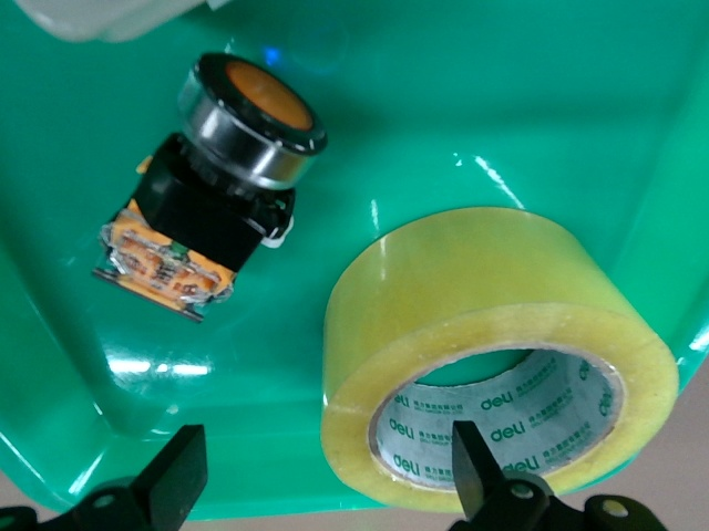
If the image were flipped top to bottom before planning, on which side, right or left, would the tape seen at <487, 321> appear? right
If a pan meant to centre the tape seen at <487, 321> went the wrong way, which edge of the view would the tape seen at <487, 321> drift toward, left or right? right
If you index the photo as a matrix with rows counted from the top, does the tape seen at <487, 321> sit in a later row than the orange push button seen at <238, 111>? yes
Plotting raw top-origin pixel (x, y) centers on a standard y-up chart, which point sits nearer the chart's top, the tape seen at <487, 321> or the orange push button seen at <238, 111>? the tape
